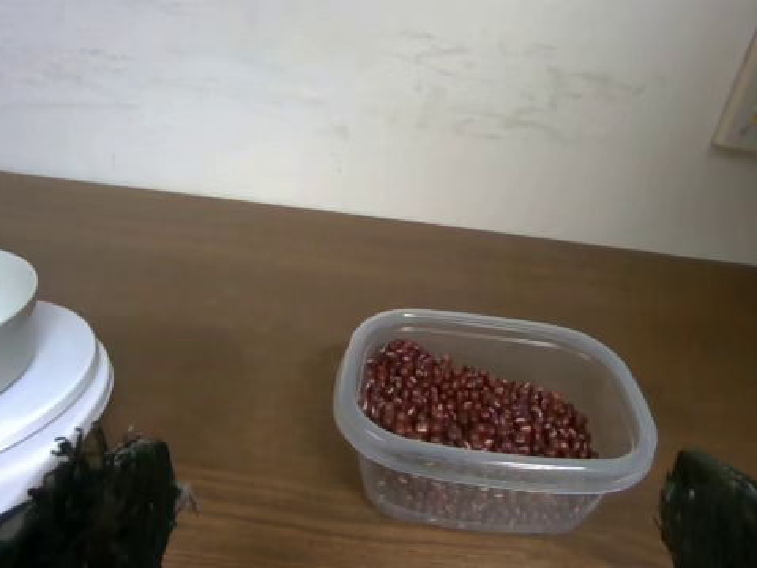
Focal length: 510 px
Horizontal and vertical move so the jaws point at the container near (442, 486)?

Right: 7mm, down: 116mm

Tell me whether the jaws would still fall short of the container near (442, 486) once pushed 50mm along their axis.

Yes

